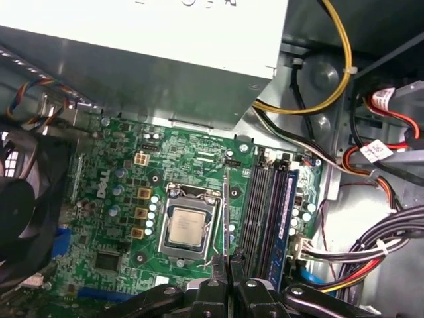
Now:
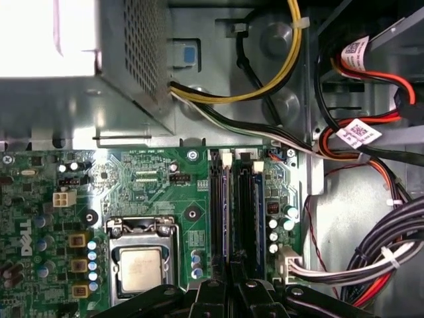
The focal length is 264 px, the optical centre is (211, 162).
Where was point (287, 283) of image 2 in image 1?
[299, 258]
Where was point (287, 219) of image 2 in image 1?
[306, 212]
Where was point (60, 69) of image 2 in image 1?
[257, 73]
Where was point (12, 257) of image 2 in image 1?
[89, 196]
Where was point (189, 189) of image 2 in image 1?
[235, 173]
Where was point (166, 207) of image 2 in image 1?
[215, 183]
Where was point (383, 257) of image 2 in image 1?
[377, 246]
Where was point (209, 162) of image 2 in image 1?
[255, 156]
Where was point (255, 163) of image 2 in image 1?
[292, 162]
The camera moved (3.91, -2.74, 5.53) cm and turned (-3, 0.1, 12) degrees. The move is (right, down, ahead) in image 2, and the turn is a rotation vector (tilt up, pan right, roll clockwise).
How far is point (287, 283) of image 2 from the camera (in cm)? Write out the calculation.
Same point in image 1: (299, 258)
Lens distortion: small
With the camera's turn undone = (299, 258) rotated by (3, -0.1, -12) degrees = (313, 223)
Disparity in y = 223 - 283 = -60 px
Pixels from centre = 223 - 162 = 61 px
Depth = (focal length · move down - pixels from centre · move ahead) / disparity = (264 · (-2.74) - 61 · 5.53) / (-60) = (-723.36 - 337.33) / (-60) = -1060.69 / (-60) = 17.7 cm
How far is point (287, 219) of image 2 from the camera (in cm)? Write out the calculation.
Same point in image 1: (306, 212)
Lens distortion: small
With the camera's turn undone = (306, 212) rotated by (3, -0.1, -12) degrees = (312, 177)
Disparity in y = 177 - 219 = -42 px
Pixels from centre = 177 - 162 = 15 px
Depth = (focal length · move down - pixels from centre · move ahead) / disparity = (264 · (-2.74) - 15 · 5.53) / (-42) = (-723.36 - 82.95) / (-42) = -806.31 / (-42) = 19.2 cm
